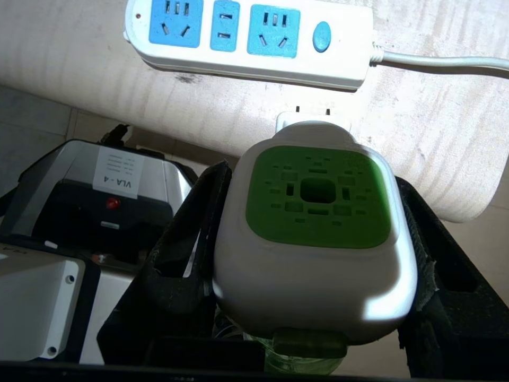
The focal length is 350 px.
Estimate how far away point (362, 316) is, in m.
0.08
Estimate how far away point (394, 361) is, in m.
1.07
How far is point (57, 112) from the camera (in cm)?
92.0
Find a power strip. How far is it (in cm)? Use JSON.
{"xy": [281, 40], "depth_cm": 25.0}
